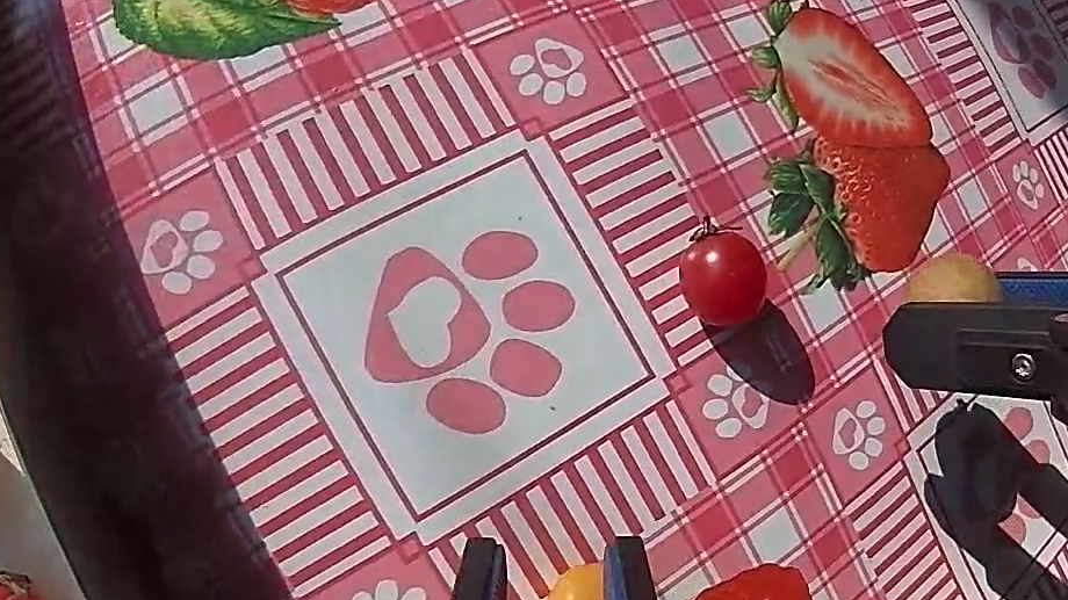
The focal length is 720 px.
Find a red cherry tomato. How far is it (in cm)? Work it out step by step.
Pixel: (719, 269)
Edges: (722, 230), (722, 326)
Size in the image = 326 − 230 = 96 px
Actual size ≈ 2.2 cm
Depth = focal length × actual size ÷ size in the image = 720 × 2.2 ÷ 96 = 16.5 cm
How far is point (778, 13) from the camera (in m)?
0.189
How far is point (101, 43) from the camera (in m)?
0.136
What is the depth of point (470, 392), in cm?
15.5
